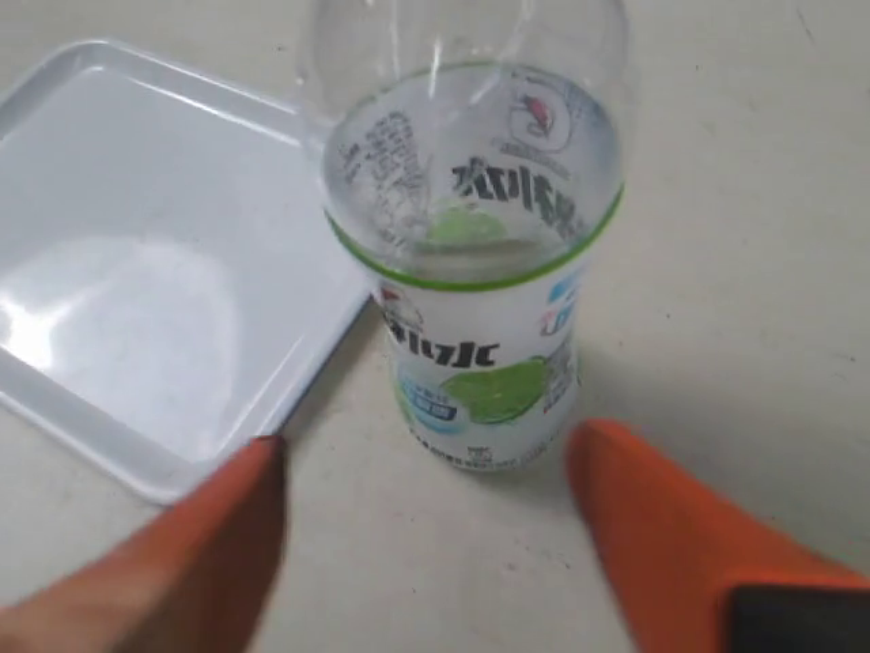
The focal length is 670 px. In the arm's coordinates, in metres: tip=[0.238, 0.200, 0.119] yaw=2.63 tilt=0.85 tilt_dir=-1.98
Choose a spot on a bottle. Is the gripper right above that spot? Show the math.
Bottle: pixel (476, 272)
Where the gripper would land: (472, 574)
Gap right in the image: about 0.006 m
Gap up in the image: about 0.048 m
Image right, in the arm's axes = (cos(yaw), sin(yaw)) = (cos(2.63), sin(2.63)) = (-0.872, 0.490)
Image up, in the arm's axes = (-sin(yaw), cos(yaw)) = (-0.490, -0.872)
Move = gap right * image right + gap up * image up = 0.006 * (-0.872, 0.490) + 0.048 * (-0.490, -0.872) = (-0.029, -0.039) m
Target = tip + move = (0.238, 0.200) + (-0.029, -0.039) = (0.209, 0.161) m
Length of the move = sqrt((-0.029)^2 + (-0.039)^2) = 0.049 m
Lined up (within 0.02 m)? 0.049 >= 0.02, so no
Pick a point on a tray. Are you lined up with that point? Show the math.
Tray: pixel (82, 367)
Where the gripper would land: (472, 574)
Gap right in the image: about -0.176 m
Gap up in the image: about 0.089 m
Image right, in the arm's axes = (cos(yaw), sin(yaw)) = (cos(2.63), sin(2.63)) = (-0.872, 0.490)
Image up, in the arm's axes = (-sin(yaw), cos(yaw)) = (-0.490, -0.872)
Move = gap right * image right + gap up * image up = -0.176 * (-0.872, 0.490) + 0.089 * (-0.490, -0.872) = (0.110, -0.164) m
Target = tip + move = (0.238, 0.200) + (0.110, -0.164) = (0.348, 0.036) m
Length of the move = sqrt(0.110^2 + (-0.164)^2) = 0.197 m
Lined up (within 0.02 m)? 0.197 >= 0.02, so no
